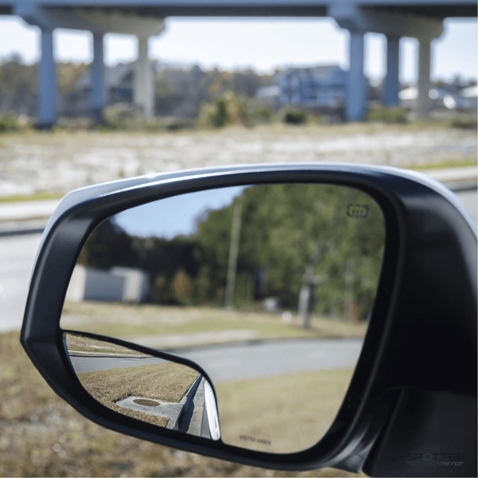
The black mirror housing near (392,346) or the mirror glass near (244,297): which one is nearer the camera?
Looks like the black mirror housing.
The spot at pixel (394,231) or the spot at pixel (199,272): which one is nearer the camera?
The spot at pixel (394,231) is closer to the camera.
Which has the larger distance to the camera, the spot at pixel (54,319) or the spot at pixel (202,305)?
Probably the spot at pixel (202,305).
What's the length of the vector from the black mirror housing near (392,346) to the mirror glass near (244,297)? Roughly is fine.
I get 0.12 meters.
How far is it from the spot at pixel (54,319) over to the spot at pixel (202,305)? Roughly is fine.
Around 0.15 meters.
Length of the straight line joining the spot at pixel (199,272) and the spot at pixel (394,231)? Roughly is fine.
The distance is about 0.16 meters.
